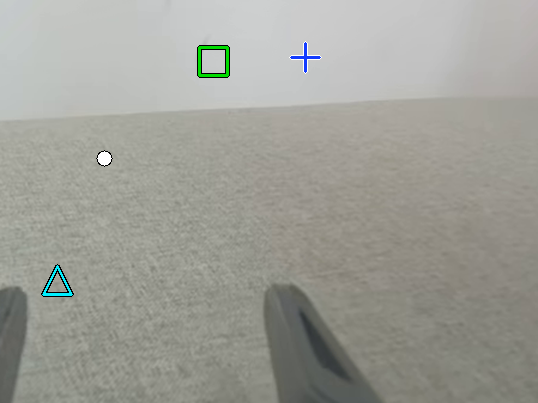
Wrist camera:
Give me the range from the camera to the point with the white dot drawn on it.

0.223 metres

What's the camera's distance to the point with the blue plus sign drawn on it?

0.567 metres

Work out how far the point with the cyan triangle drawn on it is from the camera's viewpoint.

0.141 metres

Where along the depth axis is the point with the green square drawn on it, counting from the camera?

0.521 metres

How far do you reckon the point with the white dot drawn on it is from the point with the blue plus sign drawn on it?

0.373 metres

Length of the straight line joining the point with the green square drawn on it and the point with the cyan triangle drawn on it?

0.404 metres

